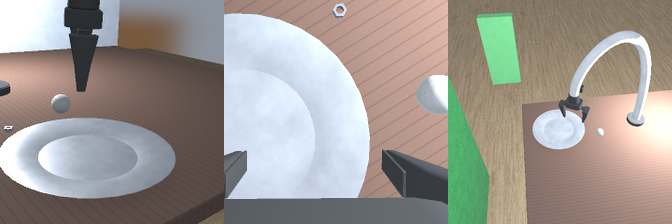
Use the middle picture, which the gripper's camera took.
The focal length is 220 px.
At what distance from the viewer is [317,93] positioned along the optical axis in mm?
225

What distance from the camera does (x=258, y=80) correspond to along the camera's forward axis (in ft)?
0.723

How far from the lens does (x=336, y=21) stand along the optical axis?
226mm

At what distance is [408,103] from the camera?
9.82 inches

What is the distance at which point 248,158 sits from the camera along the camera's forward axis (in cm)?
23.0

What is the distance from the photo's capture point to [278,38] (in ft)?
0.685

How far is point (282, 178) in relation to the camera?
23.8 cm

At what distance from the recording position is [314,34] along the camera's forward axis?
0.739ft

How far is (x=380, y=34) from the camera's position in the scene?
0.235 metres
